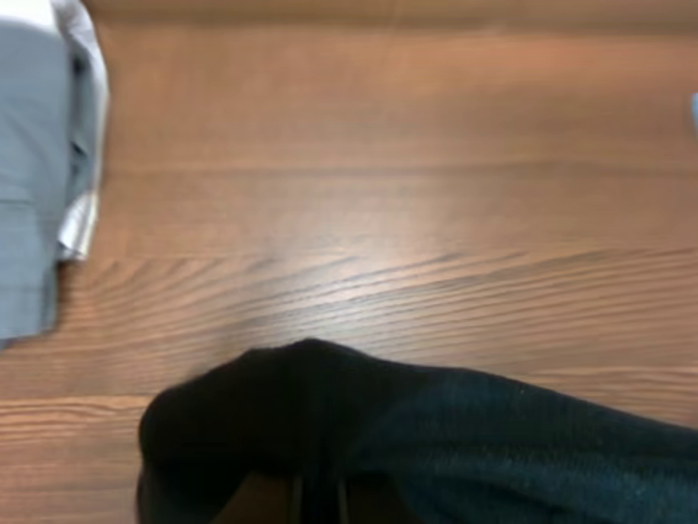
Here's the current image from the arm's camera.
> How far is the spot at <466, 83> from where the picture was taken? Answer in cm. Leave out the unit.
52
> Check whether the distance from the camera to the spot at <620, 306> is below 70 centimeters. Reply YES or NO.
YES
> closest to cam between the spot at <18, 217> and the spot at <124, 124>?
spot at <18, 217>
> What is the true 3D distance from the spot at <124, 124> to the spot at <620, 306>? Answer in cm. Leave out the unit.
54
> Estimate the distance from the camera to the spot at <252, 114>. Answer in cm. Leave out the unit.
48
> Could you check which is nearer to the camera, the spot at <579, 96> or the spot at <86, 459>?
spot at <86, 459>
> how far apart the spot at <466, 83> and the spot at <86, 459>
Answer in cm. Leave out the unit.
53
> How far do you reckon the spot at <18, 217> is from the spot at <579, 96>? Answer in cm. Leave out the unit.
57
